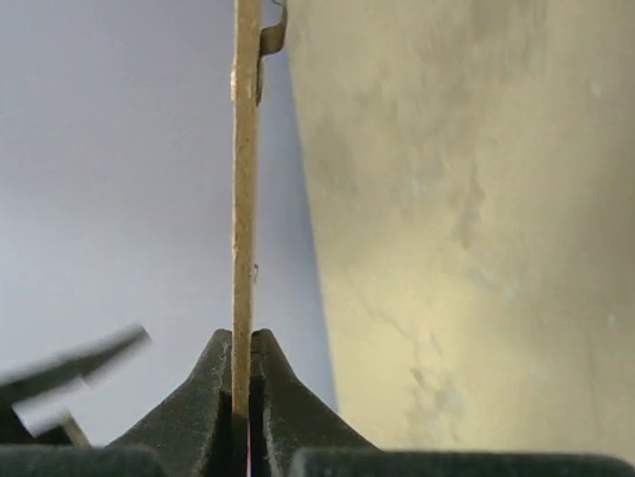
[request] What's nearer the camera in this picture, the spot at pixel [534, 79] or the spot at pixel [59, 143]?
A: the spot at pixel [59, 143] B: the spot at pixel [534, 79]
[reply] B
[request] What's nearer the camera in this picture, the spot at pixel [531, 175] or the spot at pixel [39, 249]?
A: the spot at pixel [531, 175] B: the spot at pixel [39, 249]
[reply] A
[request] What's nearer the camera in this picture, the spot at pixel [177, 420] or the spot at pixel [481, 412]?
A: the spot at pixel [177, 420] B: the spot at pixel [481, 412]
[reply] A
